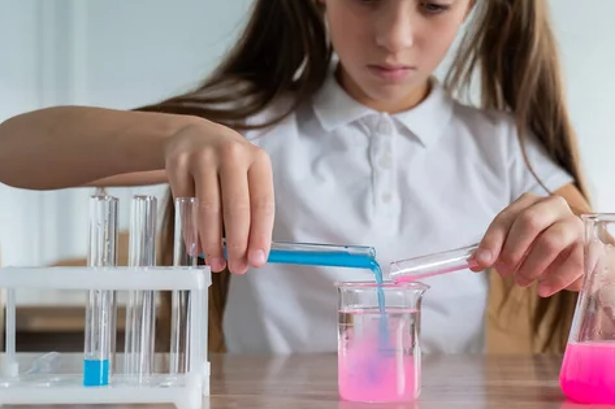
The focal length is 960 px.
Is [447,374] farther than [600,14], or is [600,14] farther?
[600,14]

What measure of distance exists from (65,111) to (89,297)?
1.35 ft

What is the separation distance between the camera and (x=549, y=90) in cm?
140

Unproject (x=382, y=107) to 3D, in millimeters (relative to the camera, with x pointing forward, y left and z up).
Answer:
(1411, -112, 144)

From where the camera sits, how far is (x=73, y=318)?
6.77 feet

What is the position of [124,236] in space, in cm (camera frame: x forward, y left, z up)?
(228, 44, -8)

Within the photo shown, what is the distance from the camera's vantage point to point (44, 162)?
1.07m

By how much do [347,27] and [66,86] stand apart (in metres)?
2.78

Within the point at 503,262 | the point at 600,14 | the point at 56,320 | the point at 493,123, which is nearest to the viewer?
the point at 503,262

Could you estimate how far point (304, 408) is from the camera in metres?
0.70

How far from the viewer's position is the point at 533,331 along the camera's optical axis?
145 centimetres

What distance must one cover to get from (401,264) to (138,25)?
3.12 meters

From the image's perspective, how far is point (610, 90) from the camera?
3.60m

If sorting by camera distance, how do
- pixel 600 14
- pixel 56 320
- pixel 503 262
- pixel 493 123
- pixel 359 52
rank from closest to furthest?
pixel 503 262 < pixel 359 52 < pixel 493 123 < pixel 56 320 < pixel 600 14

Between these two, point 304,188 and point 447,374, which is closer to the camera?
point 447,374

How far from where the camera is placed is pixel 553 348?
4.56 feet

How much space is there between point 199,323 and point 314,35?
77 cm

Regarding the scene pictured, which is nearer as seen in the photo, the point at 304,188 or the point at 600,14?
the point at 304,188

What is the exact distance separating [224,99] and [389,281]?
63 cm

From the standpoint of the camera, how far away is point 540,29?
139 centimetres

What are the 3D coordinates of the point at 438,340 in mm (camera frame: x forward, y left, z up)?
(1360, -187, -195)

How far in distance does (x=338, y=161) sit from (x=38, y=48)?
8.78 ft

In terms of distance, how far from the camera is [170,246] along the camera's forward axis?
1325 millimetres
